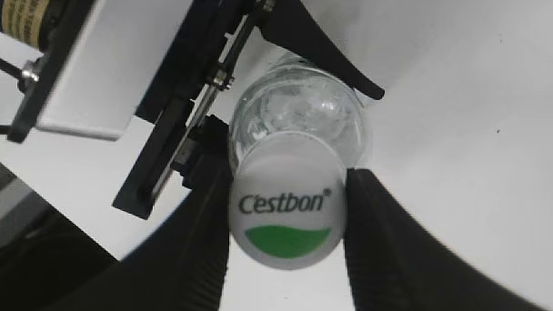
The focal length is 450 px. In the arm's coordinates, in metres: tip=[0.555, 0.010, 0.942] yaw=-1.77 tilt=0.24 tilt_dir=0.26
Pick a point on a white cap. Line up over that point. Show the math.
White cap: pixel (288, 215)
Where the gripper would land: (289, 203)
Gap right in the picture ≈ 0.001 m
Gap up in the picture ≈ 0.002 m
Picture right, in the arm's axes = (cos(yaw), sin(yaw)) = (cos(-1.77), sin(-1.77)) = (-0.198, -0.980)
Picture up, in the arm's axes = (-sin(yaw), cos(yaw)) = (0.980, -0.198)
Move = gap right × picture right + gap up × picture up = 0.001 × (-0.198, -0.980) + 0.002 × (0.980, -0.198) = (0.002, -0.001) m
Target = tip + move = (0.555, 0.010) + (0.002, -0.001) = (0.557, 0.009) m
Length of the move = √(0.002² + (-0.001)²) = 0.002 m
Lined up already (within 0.02 m)? 0.002 < 0.02, so yes
